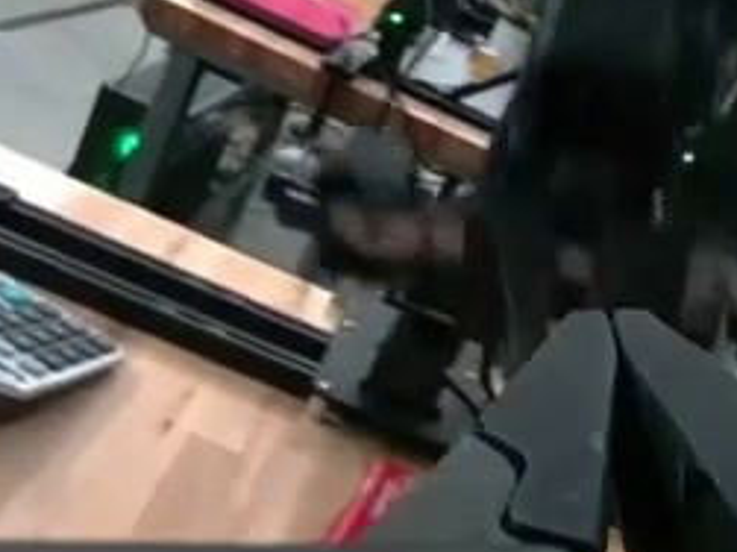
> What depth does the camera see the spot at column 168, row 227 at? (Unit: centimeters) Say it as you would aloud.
Eighty-five centimetres.
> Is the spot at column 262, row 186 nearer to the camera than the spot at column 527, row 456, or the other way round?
The spot at column 527, row 456.
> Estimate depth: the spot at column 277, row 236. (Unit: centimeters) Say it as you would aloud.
Two hundred seventy-two centimetres.
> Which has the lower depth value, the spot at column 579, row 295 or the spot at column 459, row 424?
The spot at column 579, row 295.
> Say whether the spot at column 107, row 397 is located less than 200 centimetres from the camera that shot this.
Yes.
